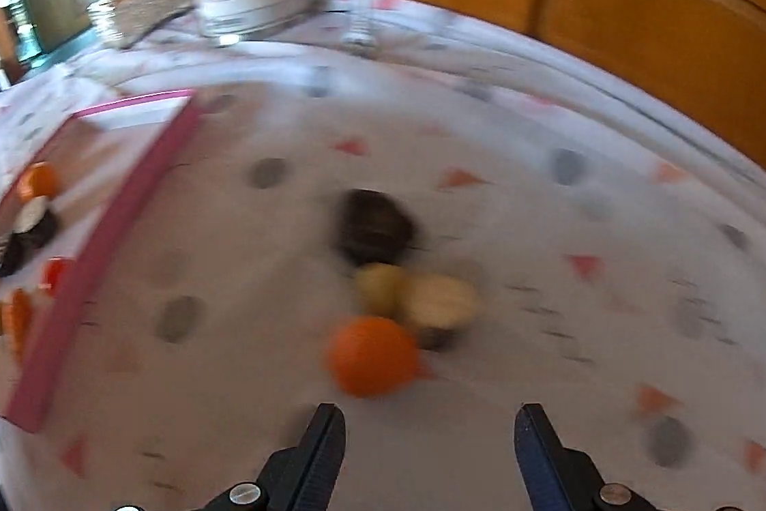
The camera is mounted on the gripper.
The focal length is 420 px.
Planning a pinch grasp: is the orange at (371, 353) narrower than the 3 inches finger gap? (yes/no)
yes
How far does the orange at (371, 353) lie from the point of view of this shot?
around 7.0 inches
